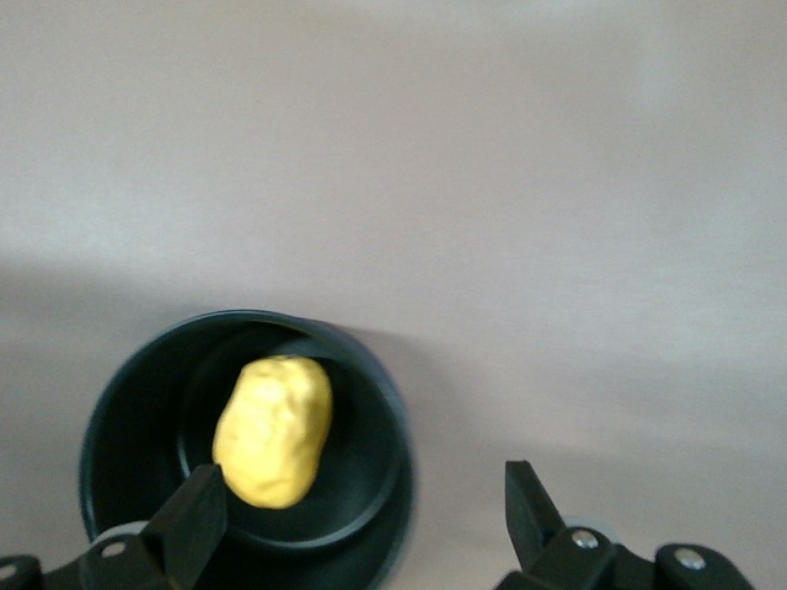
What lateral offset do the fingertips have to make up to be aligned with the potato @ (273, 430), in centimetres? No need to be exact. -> left 6 centimetres
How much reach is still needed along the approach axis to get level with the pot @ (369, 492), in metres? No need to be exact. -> 0.13 metres
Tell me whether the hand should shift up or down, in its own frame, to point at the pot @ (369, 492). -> down
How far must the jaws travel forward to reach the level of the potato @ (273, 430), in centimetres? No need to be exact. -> 10 centimetres
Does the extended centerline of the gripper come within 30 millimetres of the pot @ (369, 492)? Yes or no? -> no
